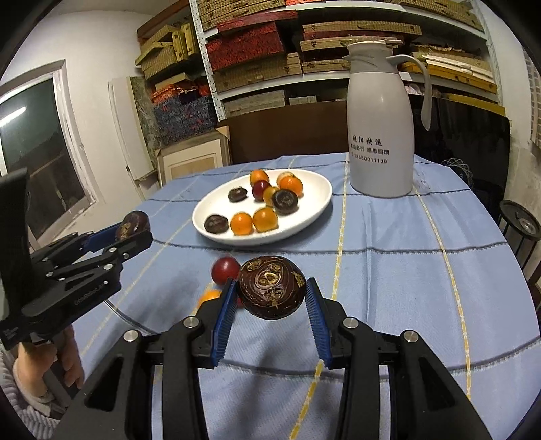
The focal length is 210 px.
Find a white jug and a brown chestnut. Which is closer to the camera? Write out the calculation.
White jug: at (380, 119), depth ≈ 27.9 cm
Brown chestnut: at (271, 283), depth ≈ 11.2 cm
Depths: 11.2 < 27.9
Closer to the camera: brown chestnut
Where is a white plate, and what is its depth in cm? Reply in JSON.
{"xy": [314, 200], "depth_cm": 36.9}
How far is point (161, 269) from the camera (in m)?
0.31
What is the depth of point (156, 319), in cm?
22.7
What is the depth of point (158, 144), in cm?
140.3
